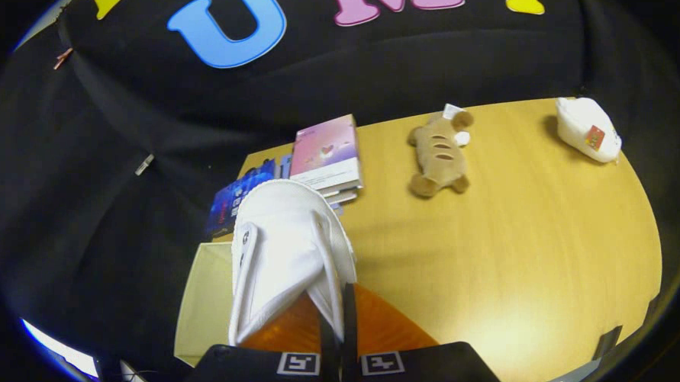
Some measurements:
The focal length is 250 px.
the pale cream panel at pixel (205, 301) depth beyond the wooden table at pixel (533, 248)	2.2 inches
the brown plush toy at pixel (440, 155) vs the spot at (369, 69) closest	the brown plush toy at pixel (440, 155)
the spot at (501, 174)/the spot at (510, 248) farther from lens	the spot at (501, 174)
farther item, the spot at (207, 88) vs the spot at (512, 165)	the spot at (207, 88)
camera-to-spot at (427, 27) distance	18.4 inches
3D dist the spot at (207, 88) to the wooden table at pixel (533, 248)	36.5 inches
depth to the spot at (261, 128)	30.8 inches
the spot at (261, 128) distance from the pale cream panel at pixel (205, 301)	24.6 inches
